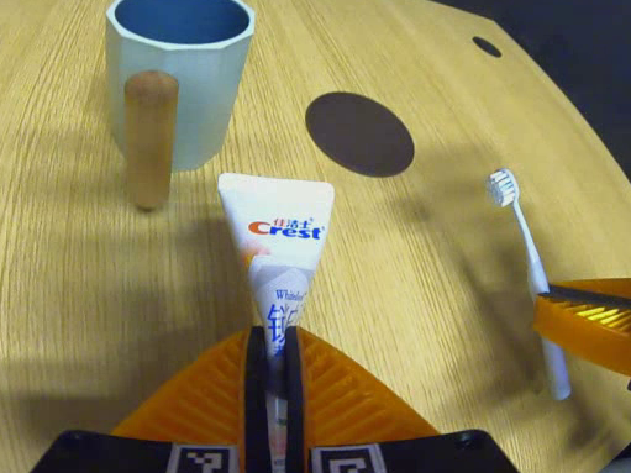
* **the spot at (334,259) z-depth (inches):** 10
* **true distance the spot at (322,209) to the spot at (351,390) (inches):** 3
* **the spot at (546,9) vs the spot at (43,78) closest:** spot at (43,78)
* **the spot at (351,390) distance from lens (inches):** 4
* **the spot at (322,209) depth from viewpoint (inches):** 7
